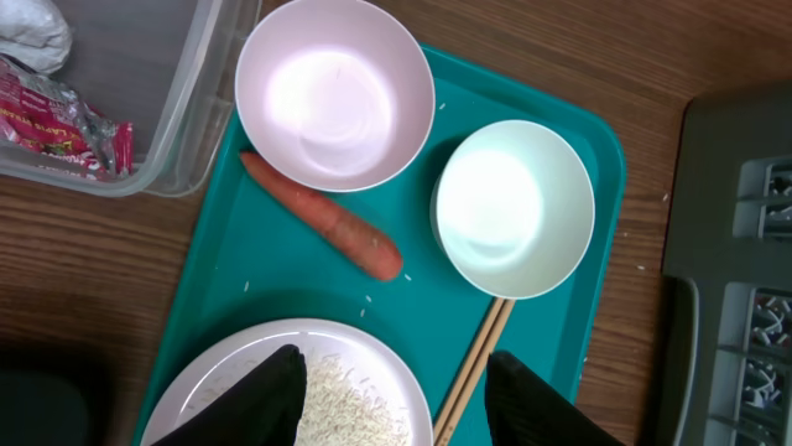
How far does the TCP still need to travel forward to reach the level of the carrot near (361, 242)?
16.1 cm
Does the carrot appear on the left or right relative to the tool tip?
left
